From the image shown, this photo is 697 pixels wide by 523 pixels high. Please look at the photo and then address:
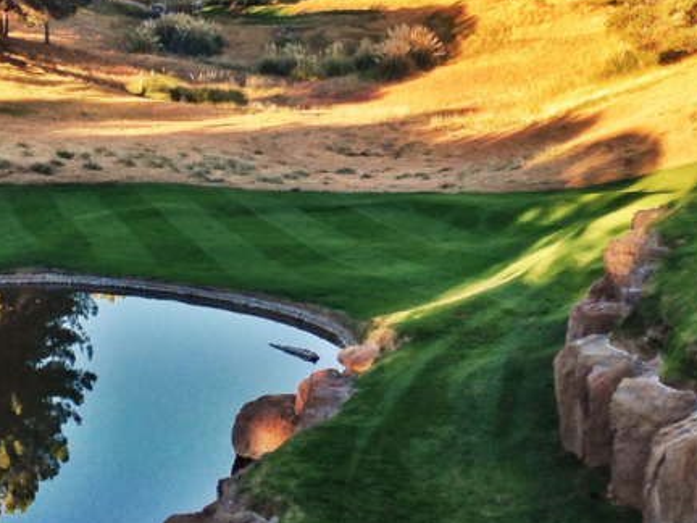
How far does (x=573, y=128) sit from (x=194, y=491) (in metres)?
31.6

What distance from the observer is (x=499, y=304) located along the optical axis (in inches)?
784

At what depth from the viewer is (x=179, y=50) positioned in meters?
74.6

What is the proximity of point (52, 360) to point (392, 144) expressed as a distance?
29.1 metres

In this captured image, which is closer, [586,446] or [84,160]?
[586,446]

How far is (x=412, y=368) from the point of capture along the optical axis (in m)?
17.1

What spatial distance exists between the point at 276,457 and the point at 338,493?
1549mm

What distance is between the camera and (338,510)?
12.1 metres

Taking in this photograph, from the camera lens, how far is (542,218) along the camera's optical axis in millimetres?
29729

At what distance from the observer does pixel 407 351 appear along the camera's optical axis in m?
18.3

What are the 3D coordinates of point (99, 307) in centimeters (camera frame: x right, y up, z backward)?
(-545, -100, -2562)

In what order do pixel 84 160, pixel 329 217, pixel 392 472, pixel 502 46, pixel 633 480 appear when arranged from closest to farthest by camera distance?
1. pixel 633 480
2. pixel 392 472
3. pixel 329 217
4. pixel 84 160
5. pixel 502 46

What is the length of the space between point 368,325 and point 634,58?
3882 centimetres

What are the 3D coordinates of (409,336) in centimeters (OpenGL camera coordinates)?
(98, -122, -1929)

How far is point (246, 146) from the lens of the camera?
44932 millimetres

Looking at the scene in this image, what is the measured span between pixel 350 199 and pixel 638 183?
8637 millimetres

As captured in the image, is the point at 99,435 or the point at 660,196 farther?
the point at 660,196

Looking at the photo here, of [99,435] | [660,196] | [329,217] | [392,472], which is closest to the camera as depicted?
[392,472]

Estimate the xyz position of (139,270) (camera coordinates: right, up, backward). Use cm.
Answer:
(-485, -20, -2719)

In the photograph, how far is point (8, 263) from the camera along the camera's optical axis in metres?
27.7

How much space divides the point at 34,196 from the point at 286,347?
15195mm

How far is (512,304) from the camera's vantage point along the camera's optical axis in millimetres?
19730

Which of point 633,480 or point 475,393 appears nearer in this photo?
point 633,480
